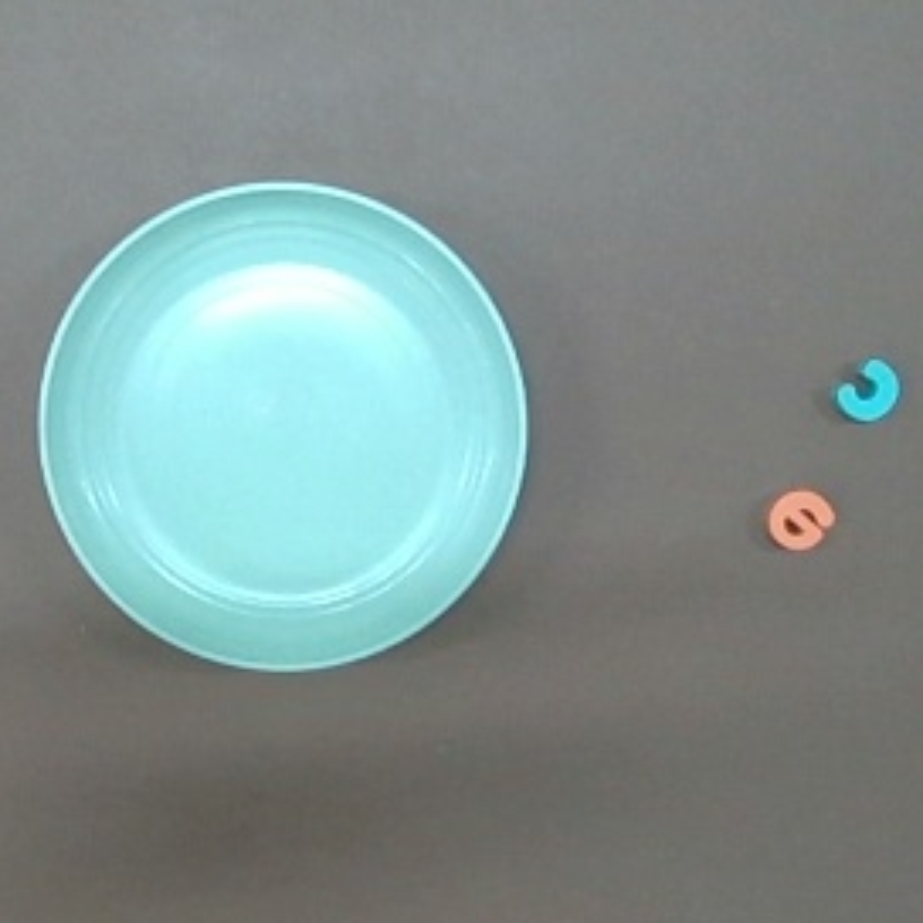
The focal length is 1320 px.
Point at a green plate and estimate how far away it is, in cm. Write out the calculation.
Location: (283, 419)
Edge pixels: (283, 184), (283, 670)
Size in the image = 670 - 184 = 486 px
Real size ≈ 19.6 cm
Distance = focal length · real size / size in the image = 1320 · 19.6 / 486 = 53.2 cm
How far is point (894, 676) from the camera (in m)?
0.569
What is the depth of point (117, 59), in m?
0.529
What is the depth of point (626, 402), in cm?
54.9
